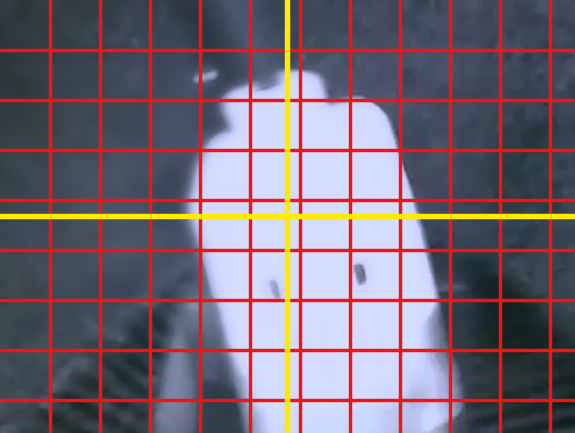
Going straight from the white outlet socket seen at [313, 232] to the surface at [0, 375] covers 7 centimeters.
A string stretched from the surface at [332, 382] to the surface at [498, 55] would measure 5 centimeters.
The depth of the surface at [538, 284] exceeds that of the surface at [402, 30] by 2 centimeters.
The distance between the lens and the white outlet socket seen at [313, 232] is 10 centimeters.
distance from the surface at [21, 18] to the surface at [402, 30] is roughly 5 centimeters
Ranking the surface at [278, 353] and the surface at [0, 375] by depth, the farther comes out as the surface at [0, 375].
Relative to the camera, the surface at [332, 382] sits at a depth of 11 centimeters.
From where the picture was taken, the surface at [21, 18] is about 11 centimeters away.
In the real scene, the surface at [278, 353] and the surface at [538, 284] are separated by 5 centimeters, point to point.
